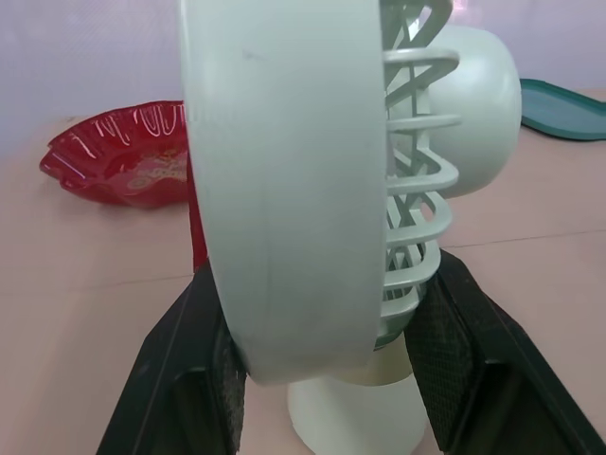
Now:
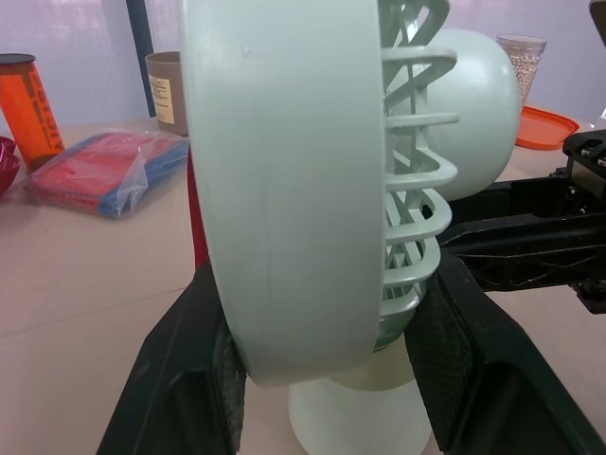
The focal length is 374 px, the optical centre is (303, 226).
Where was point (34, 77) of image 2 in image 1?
hidden
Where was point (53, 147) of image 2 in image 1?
hidden
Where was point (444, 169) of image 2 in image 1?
on the gripper
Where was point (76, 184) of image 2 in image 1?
hidden
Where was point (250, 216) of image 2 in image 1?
moved
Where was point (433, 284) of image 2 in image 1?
on the gripper
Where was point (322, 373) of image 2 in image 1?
on the gripper
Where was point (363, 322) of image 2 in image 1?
on the gripper
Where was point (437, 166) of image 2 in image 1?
on the gripper
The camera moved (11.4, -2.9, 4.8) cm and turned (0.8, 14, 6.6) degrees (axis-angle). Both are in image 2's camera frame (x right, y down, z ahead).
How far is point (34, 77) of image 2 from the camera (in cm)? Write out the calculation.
Same point in image 1: hidden, so can't triangulate
Depth: about 37.4 cm
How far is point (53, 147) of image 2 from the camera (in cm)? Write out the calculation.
Same point in image 1: hidden, so can't triangulate
Depth: about 41.2 cm
